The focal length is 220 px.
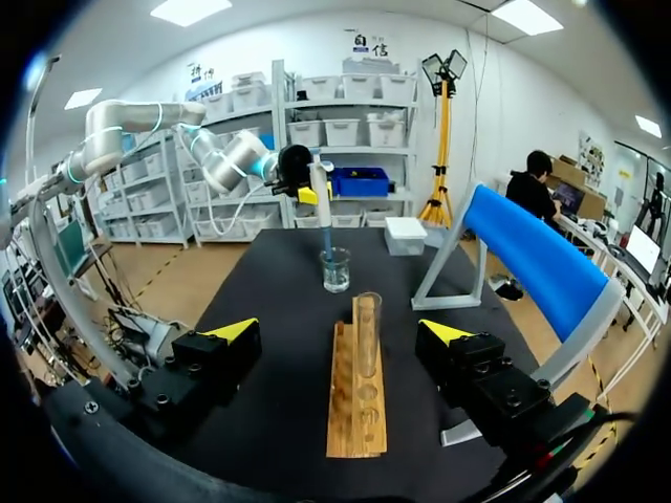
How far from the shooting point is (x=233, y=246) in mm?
2207

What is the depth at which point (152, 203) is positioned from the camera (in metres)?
2.017

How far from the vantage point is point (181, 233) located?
2153 mm

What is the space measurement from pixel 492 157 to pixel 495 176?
0.244 metres

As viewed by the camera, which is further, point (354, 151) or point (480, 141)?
point (480, 141)

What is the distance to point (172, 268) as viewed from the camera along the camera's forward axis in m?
1.849

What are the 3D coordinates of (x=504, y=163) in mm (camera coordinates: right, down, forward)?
(2045, -1004, 2047)

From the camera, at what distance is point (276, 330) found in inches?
15.44

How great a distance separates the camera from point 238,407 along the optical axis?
0.244 meters

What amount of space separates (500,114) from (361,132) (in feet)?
5.944

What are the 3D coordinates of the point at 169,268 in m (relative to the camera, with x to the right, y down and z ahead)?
(-1.833, 0.257, 1.852)

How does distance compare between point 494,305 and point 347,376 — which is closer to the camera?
point 347,376

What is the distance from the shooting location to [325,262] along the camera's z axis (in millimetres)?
452

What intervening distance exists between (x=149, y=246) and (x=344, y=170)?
2.885 m

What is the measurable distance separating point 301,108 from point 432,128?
137.0 centimetres

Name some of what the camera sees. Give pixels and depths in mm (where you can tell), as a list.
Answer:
- wooden rack [356, 410]: 187 mm
- test tube [367, 335]

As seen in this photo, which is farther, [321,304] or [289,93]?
[289,93]

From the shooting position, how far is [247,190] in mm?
2079
